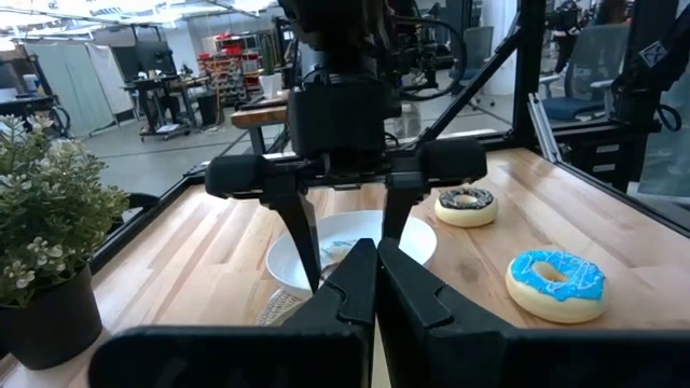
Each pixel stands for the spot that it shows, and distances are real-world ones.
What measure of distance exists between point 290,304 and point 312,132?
223 mm

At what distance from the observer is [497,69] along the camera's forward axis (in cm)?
70.5

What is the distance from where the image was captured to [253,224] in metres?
0.556

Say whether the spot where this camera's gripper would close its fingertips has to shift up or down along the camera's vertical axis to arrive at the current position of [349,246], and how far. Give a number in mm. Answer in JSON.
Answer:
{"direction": "down", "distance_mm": 34}

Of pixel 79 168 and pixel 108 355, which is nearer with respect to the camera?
pixel 108 355

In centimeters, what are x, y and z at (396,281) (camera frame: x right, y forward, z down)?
(1.0, 7.5, 1.8)

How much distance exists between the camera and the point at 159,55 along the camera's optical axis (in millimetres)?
4338

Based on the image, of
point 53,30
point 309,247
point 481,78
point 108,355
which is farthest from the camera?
point 53,30

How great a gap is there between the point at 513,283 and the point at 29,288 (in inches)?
16.27

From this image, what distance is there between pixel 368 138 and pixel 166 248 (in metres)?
0.445

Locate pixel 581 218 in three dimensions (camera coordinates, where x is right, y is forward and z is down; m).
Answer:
(0.307, 0.454, 0.027)

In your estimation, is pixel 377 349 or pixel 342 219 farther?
pixel 342 219

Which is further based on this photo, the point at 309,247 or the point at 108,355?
the point at 309,247

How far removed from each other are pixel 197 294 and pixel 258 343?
0.412 metres

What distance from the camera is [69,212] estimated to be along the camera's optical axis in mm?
291

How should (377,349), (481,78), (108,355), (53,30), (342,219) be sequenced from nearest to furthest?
(108,355) < (377,349) < (342,219) < (481,78) < (53,30)

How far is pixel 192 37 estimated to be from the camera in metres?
4.415

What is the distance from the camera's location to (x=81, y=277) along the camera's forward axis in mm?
321

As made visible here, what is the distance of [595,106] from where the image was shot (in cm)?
251.0

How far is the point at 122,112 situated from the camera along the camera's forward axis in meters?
4.483

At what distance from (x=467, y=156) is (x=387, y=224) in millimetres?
69

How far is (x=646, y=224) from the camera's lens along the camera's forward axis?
423 mm

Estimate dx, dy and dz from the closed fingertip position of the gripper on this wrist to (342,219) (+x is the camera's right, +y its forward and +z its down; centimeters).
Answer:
(-1.8, 38.3, 1.2)

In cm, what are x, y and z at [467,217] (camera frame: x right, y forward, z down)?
(15.7, 45.8, 2.6)

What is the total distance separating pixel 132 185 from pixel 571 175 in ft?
10.418

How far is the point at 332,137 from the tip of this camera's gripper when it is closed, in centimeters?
9.8

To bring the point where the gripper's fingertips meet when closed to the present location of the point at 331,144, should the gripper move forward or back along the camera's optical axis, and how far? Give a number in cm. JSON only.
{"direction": "forward", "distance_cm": 8.4}
